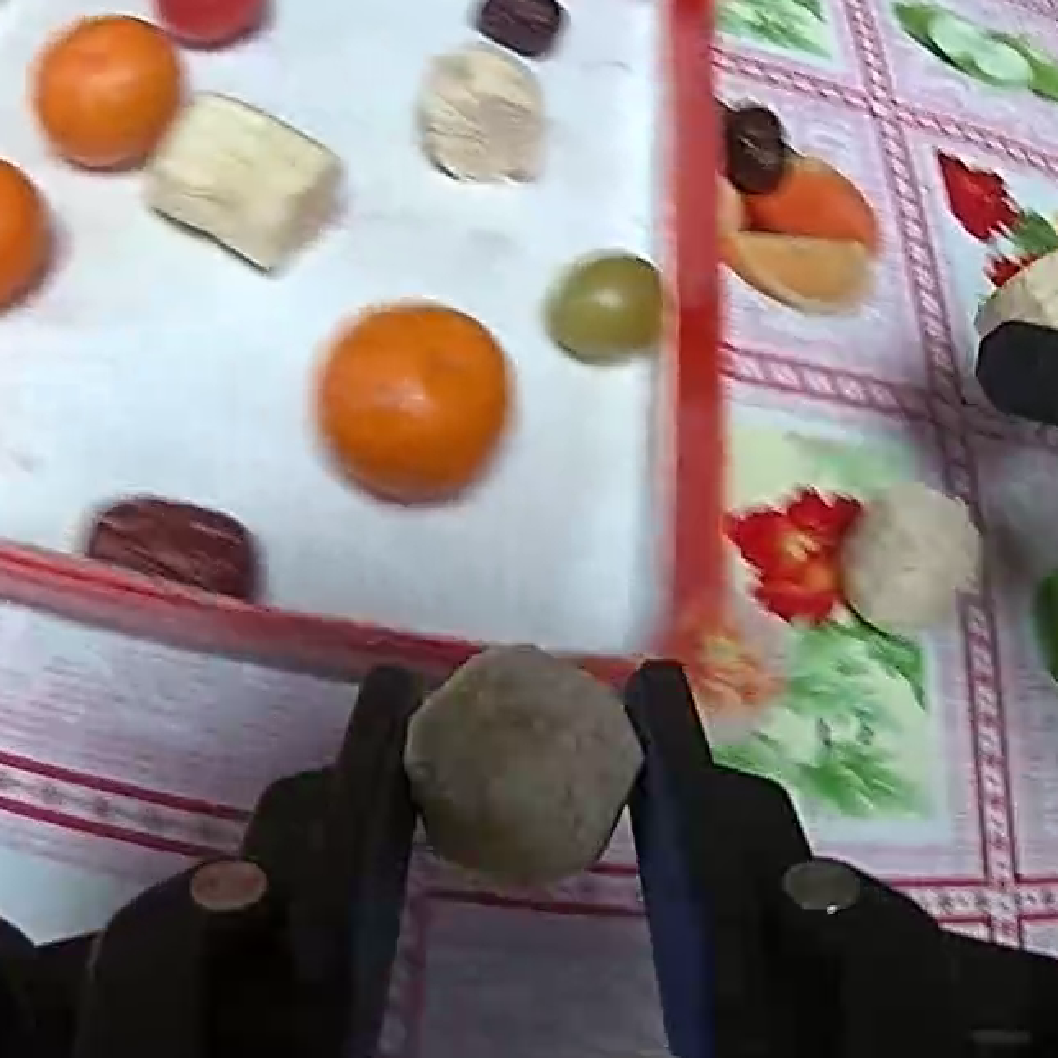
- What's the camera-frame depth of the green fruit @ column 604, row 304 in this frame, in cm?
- 21.0 centimetres
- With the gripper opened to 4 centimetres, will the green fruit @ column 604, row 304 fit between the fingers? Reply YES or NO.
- YES
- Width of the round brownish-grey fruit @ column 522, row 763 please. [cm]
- 2.4 centimetres
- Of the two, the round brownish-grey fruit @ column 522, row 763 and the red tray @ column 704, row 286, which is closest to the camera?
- the round brownish-grey fruit
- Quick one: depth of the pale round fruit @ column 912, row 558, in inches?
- 7.5 inches
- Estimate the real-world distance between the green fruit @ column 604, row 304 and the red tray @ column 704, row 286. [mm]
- 22 millimetres
